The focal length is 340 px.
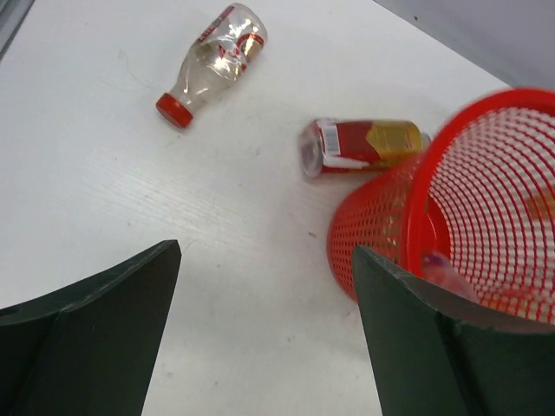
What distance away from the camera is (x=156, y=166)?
0.389 meters

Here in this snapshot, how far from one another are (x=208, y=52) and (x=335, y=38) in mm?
195

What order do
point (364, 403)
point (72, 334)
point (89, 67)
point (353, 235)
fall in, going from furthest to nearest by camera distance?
point (364, 403) → point (89, 67) → point (353, 235) → point (72, 334)

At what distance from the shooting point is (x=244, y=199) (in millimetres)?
414

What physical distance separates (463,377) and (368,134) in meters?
0.363

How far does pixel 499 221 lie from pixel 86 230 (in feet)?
1.536

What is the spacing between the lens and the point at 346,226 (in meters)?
0.382

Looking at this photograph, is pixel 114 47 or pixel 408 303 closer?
pixel 408 303

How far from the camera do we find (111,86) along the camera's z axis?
0.382m

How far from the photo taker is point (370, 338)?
120 millimetres

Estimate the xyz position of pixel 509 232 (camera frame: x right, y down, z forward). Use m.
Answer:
(0.269, 0.024, 0.388)

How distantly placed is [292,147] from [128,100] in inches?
7.90

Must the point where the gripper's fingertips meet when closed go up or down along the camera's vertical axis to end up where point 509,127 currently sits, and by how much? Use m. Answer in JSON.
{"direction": "up", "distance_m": 0.092}

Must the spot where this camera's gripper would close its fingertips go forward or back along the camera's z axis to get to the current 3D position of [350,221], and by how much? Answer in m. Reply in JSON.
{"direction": "forward", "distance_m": 0.221}

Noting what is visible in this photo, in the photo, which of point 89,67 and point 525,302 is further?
point 89,67

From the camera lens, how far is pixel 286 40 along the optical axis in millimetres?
445

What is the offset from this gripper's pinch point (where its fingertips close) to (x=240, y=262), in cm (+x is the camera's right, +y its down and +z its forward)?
(-3.7, 4.3, 25.8)

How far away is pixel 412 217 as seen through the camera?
0.223 m

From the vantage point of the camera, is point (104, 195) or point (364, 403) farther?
point (364, 403)

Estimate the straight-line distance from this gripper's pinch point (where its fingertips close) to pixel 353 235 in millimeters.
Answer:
222

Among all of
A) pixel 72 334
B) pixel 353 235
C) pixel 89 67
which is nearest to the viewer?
pixel 72 334

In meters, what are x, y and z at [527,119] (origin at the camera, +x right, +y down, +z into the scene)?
(0.213, -0.078, 0.285)

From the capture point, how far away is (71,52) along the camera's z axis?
1.225ft

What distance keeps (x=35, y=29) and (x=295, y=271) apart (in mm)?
398

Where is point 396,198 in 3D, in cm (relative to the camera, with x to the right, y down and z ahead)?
(9.4, -1.1, 26.5)

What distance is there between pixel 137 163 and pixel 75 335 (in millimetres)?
339

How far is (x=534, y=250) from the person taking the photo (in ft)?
1.199
